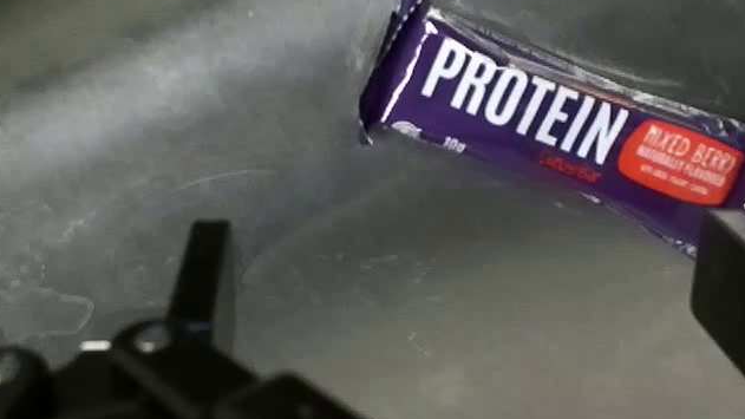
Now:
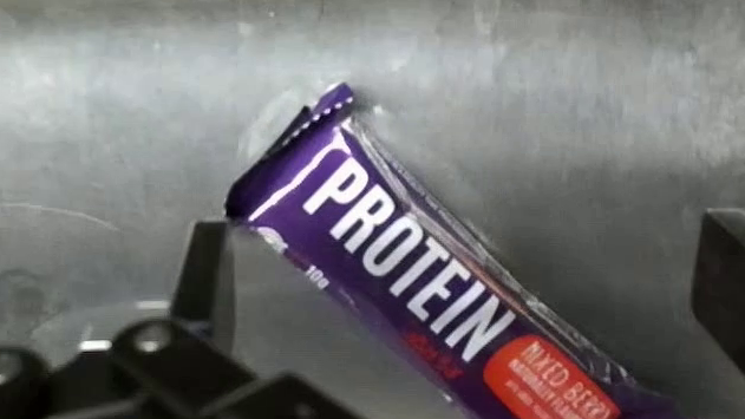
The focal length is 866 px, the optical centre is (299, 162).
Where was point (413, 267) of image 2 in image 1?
[529, 106]
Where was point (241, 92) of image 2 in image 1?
[333, 22]
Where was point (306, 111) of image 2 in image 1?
[394, 16]
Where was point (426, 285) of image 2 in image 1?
[545, 115]
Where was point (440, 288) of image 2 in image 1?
[558, 114]
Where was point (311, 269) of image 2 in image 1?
[447, 140]
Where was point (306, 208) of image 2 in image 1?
[424, 93]
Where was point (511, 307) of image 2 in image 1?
[622, 106]
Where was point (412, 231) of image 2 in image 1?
[517, 77]
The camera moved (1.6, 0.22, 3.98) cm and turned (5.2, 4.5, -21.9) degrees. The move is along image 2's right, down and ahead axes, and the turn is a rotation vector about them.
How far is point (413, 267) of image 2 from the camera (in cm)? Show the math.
Same point in image 1: (529, 106)
Lens distortion: small
Corrected for the turn = (529, 106) rotated by (-5.2, -4.5, 21.9) degrees = (449, 259)
Parallax in x = 449 - 413 = 36 px
Pixels from centre = 449 - 299 = 150 px
Depth = (focal length × move right - pixels from centre × move ahead) / parallax = (866 × 1.6 - 150 × 3.98) / 36 = (1385.6 - 597) / 36 = 788.6 / 36 = 21.9 cm
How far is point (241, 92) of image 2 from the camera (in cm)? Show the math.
Same point in image 1: (333, 22)
Lens distortion: small
Corrected for the turn = (333, 22) rotated by (-5.2, -4.5, 21.9) degrees = (301, 110)
Parallax in x = 301 - 241 = 60 px
Pixels from centre = 301 - 299 = 2 px
Depth = (focal length × move right - pixels from centre × move ahead) / parallax = (866 × 1.6 - 2 × 3.98) / 60 = (1385.6 - 7.96) / 60 = 1377.64 / 60 = 23.0 cm
